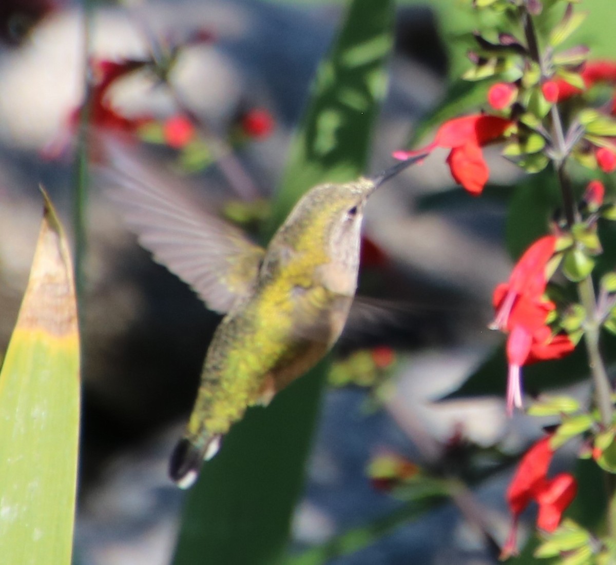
Give me the depth of the spot at pixel (31, 316). Roughly is fine.
Approx. 0.25m.
Estimate depth: the hummingbird at pixel (250, 291). Roughly is fine.
Approx. 0.34m.
Tell me how far into the scene the spot at pixel (41, 364) sits, measured from the camera. Roughly is fine.
Approx. 0.25m.
